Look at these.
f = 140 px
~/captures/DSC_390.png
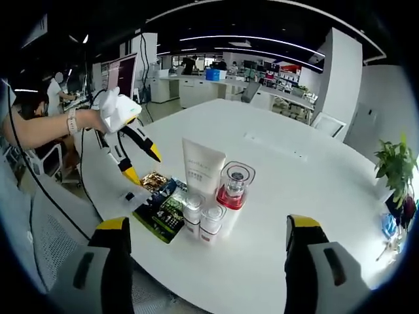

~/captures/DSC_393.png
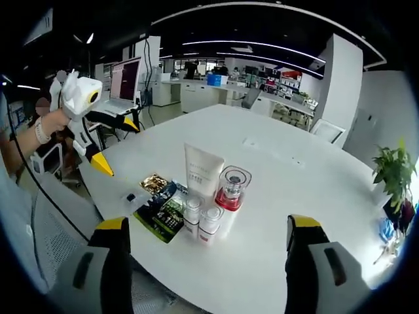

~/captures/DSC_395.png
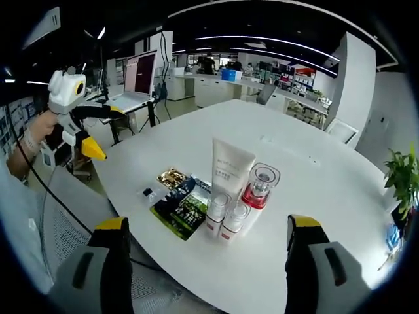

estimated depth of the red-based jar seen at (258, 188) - 16.1 cm
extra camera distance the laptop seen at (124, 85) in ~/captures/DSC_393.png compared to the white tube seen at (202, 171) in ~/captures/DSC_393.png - 35.0 cm
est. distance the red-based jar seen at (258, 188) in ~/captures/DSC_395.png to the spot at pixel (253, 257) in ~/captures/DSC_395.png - 16.0 cm
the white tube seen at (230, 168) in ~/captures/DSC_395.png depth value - 17.7 cm
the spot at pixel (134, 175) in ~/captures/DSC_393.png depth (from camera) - 37.6 cm
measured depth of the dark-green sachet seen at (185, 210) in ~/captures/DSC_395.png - 28.4 cm
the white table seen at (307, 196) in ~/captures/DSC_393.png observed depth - 34.6 cm
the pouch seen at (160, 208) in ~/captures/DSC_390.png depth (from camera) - 28.2 cm
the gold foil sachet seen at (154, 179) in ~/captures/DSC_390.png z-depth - 35.6 cm
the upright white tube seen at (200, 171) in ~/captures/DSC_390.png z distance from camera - 17.5 cm
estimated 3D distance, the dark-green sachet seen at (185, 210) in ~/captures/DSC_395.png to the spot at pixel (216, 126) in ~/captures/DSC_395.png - 45.1 cm
